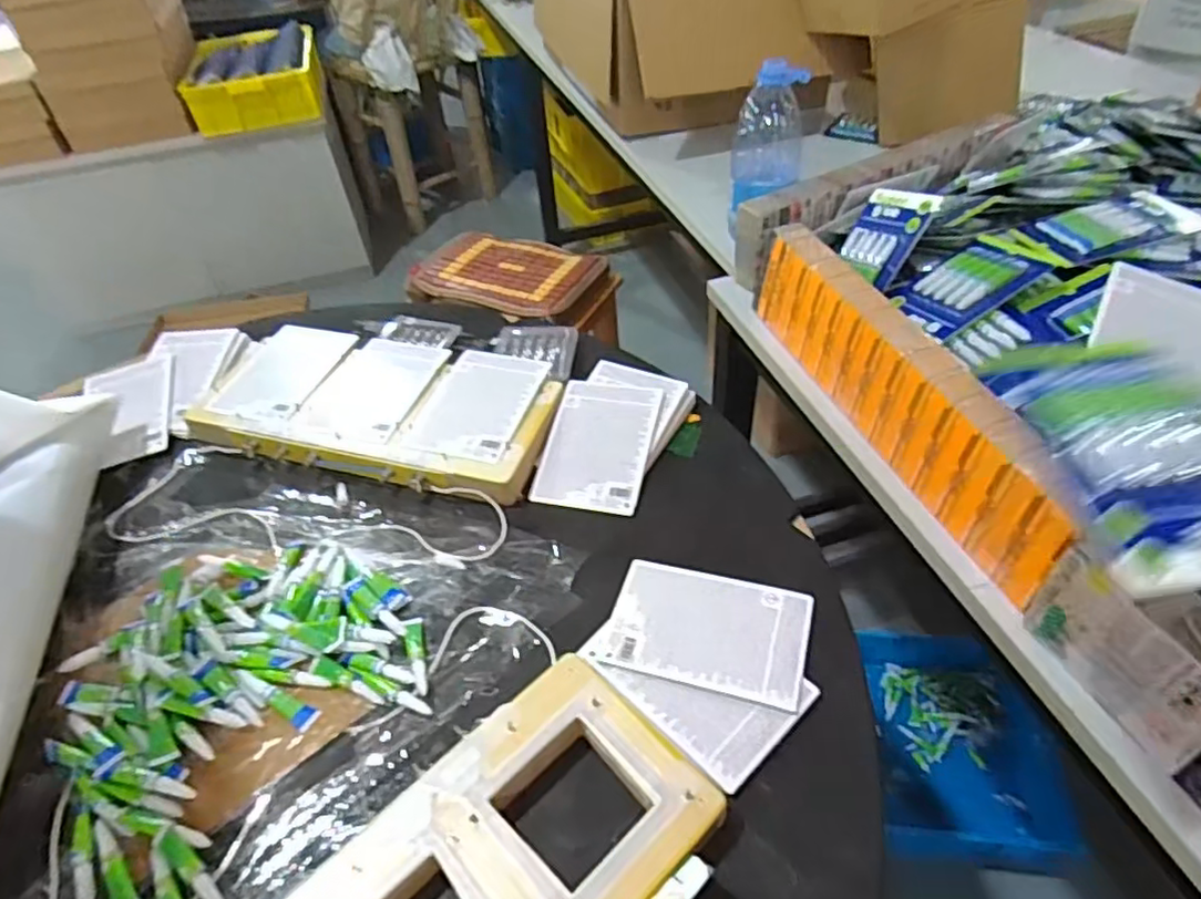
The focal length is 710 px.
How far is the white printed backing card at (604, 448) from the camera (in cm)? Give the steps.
Edge pixels: (611, 384), (582, 510)
Physical size: about 14.4 cm
Apparent size = sqrt((611 - 582)^2 + (510 - 384)^2) = 129 px
Distance = focal length * physical size / apparent size = 710 * 14.4 / 129 = 79.3 cm
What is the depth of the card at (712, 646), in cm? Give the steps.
Edge pixels: (582, 647), (798, 705)
Physical size: about 19.9 cm
Apparent size = sqrt((798 - 582)^2 + (705 - 647)^2) = 224 px
Distance = focal length * physical size / apparent size = 710 * 19.9 / 224 = 63.1 cm
